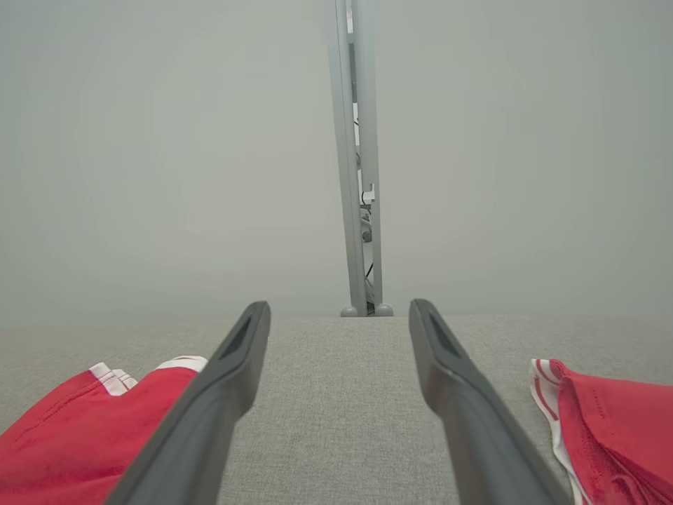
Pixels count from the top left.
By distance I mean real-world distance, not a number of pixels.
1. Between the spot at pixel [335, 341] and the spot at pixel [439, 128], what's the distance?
43.3 cm.
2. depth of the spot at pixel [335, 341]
41.0 cm.
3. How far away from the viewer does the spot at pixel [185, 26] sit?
58.9 cm.
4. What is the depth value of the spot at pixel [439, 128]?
62.2 cm.
